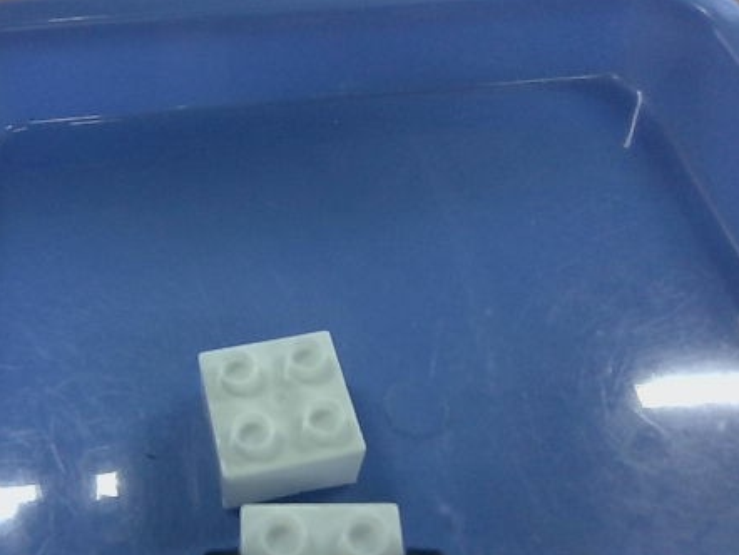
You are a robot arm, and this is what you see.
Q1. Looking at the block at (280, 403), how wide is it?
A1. Somewhere near 32 mm.

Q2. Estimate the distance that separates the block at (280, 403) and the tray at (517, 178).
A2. Around 119 mm.

